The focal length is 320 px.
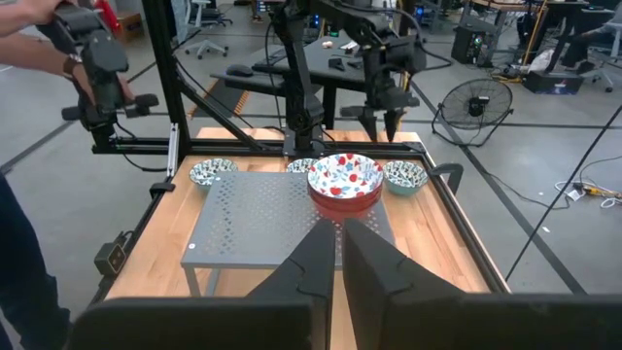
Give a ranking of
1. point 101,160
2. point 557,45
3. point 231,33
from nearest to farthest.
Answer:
point 101,160 → point 557,45 → point 231,33

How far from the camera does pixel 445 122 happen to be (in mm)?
3125

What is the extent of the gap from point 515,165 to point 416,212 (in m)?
2.288

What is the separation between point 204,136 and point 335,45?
80.8cm

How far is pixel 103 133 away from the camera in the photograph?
91.9 cm

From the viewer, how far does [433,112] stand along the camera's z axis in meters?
3.357

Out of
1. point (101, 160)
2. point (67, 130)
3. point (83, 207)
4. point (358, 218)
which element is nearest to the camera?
point (358, 218)

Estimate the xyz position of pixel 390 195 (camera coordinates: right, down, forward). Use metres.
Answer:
(0.216, 0.049, 0.829)

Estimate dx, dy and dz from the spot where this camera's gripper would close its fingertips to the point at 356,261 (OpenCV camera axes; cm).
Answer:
(0.3, 0.5, -2.2)

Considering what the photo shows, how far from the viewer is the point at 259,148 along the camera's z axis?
0.954 metres

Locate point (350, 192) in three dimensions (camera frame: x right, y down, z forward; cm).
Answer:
(7.2, 2.5, 53.4)

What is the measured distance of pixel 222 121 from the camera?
89.1cm

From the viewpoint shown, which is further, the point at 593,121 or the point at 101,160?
the point at 593,121

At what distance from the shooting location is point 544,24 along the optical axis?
407.9 cm

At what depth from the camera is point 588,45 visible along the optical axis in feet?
12.989

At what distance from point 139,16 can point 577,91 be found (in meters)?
6.407

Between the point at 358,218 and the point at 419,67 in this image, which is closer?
the point at 358,218

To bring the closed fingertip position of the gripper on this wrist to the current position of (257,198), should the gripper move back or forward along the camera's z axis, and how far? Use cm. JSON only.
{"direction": "forward", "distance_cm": 45.8}

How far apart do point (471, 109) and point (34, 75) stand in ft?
16.178

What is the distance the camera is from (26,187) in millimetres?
2117

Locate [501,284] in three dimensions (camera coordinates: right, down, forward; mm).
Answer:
(369, 204, 596)

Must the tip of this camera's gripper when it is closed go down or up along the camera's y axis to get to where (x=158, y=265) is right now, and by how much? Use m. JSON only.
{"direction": "down", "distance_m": 0.158}

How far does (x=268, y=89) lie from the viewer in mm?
1304

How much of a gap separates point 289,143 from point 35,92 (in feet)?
12.742

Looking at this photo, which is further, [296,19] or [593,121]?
[593,121]

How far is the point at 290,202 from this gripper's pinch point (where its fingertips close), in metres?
0.457

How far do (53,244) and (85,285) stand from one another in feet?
1.319
